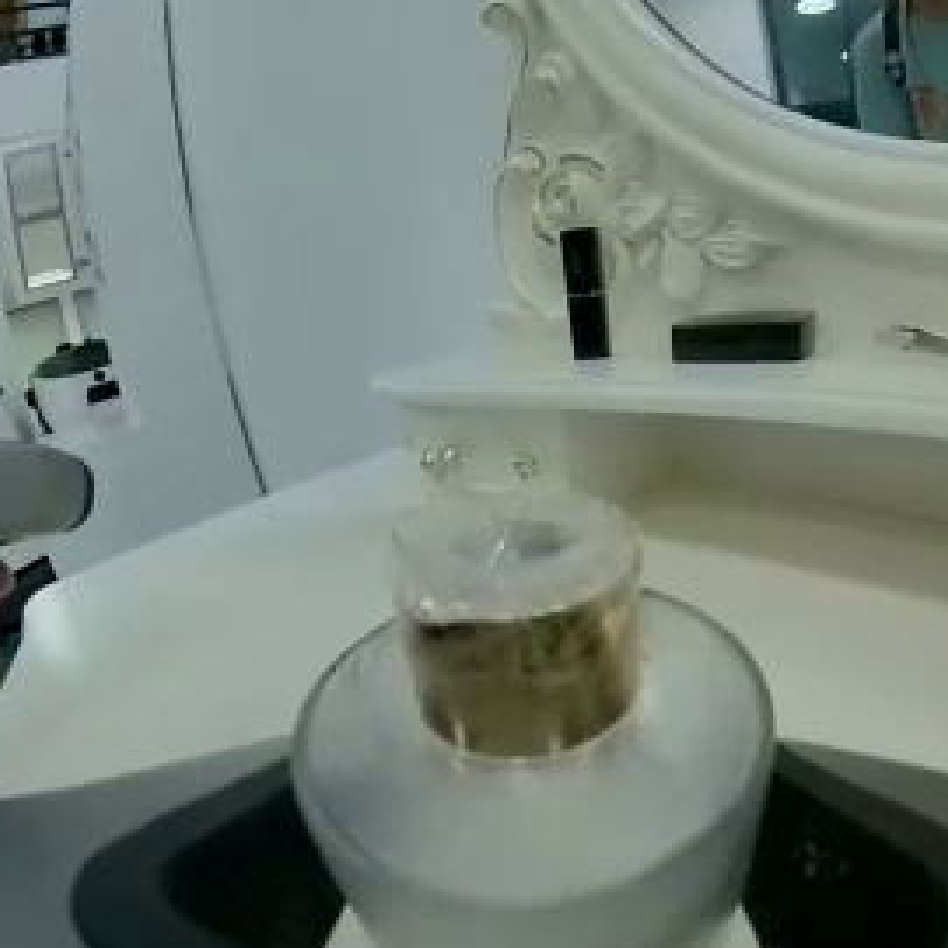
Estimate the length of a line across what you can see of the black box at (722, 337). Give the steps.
Physical size ≈ 6.5 cm
Opposite edges: (673, 337), (813, 337)
Apparent size = 813 - 673 = 140 px
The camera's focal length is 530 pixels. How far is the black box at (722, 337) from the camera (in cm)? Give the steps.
Distance from the camera = focal length · physical size / apparent size = 530 · 6.5 / 140 = 24.6 cm
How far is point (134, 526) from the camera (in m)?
1.222
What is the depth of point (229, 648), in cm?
25.0
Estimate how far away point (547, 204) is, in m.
0.340
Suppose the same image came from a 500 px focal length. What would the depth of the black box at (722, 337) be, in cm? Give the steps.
Distance from the camera = focal length · physical size / apparent size = 500 · 6.5 / 140 = 23.2 cm
